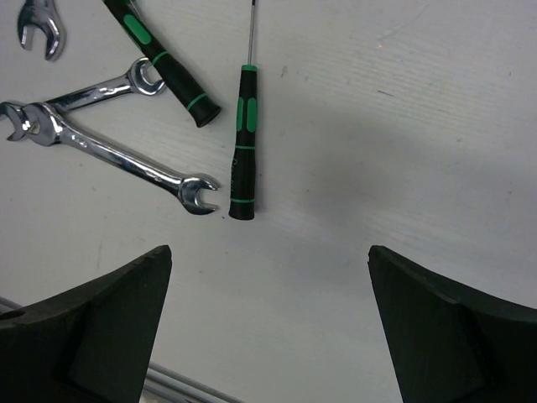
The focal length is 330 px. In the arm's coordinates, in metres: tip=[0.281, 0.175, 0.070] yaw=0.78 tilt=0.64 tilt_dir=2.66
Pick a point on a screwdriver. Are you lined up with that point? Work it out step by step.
Screwdriver: pixel (243, 167)
Going straight down, the gripper lands at: (295, 210)
Gap right in the image ≈ -0.031 m
Gap up in the image ≈ 0.031 m
Image right, in the arm's axes = (cos(yaw), sin(yaw)) = (cos(0.78), sin(0.78)) = (0.711, 0.703)
Image up, in the arm's axes = (-sin(yaw), cos(yaw)) = (-0.703, 0.711)
Move = gap right × image right + gap up × image up = -0.031 × (0.711, 0.703) + 0.031 × (-0.703, 0.711) = (-0.044, 0.000) m
New position = tip + move = (0.281, 0.175) + (-0.044, 0.000) = (0.237, 0.175) m
Distance to move = √((-0.044)² + 0.000²) = 0.044 m
Lined up (within 0.02 m)? 0.044 ≥ 0.02, so no
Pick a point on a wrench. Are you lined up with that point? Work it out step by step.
Wrench: pixel (54, 130)
Going straight down, the gripper lands at: (295, 210)
Gap right in the image ≈ -0.181 m
Gap up in the image ≈ 0.055 m
Image right, in the arm's axes = (cos(yaw), sin(yaw)) = (cos(0.78), sin(0.78)) = (0.711, 0.703)
Image up, in the arm's axes = (-sin(yaw), cos(yaw)) = (-0.703, 0.711)
Move = gap right × image right + gap up × image up = -0.181 × (0.711, 0.703) + 0.055 × (-0.703, 0.711) = (-0.167, -0.088) m
New position = tip + move = (0.281, 0.175) + (-0.167, -0.088) = (0.114, 0.087) m
Distance to move = √((-0.167)² + (-0.088)²) = 0.189 m
Lined up (within 0.02 m)? 0.189 ≥ 0.02, so no
